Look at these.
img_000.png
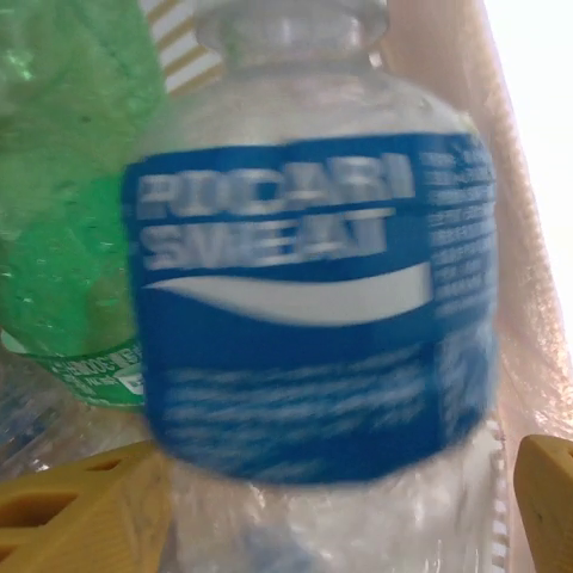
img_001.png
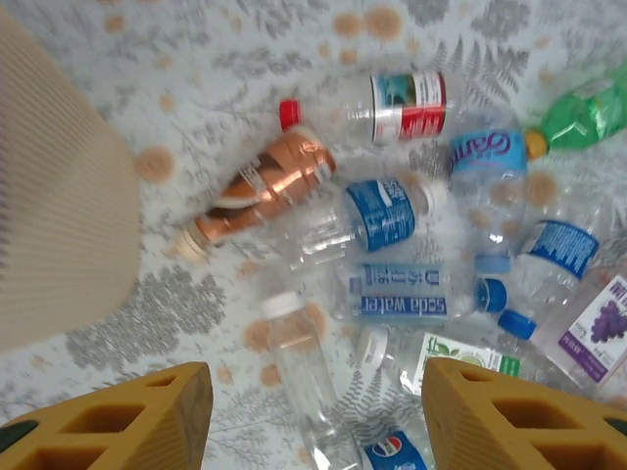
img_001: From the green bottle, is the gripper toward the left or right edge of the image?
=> left
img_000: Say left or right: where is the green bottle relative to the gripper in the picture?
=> left
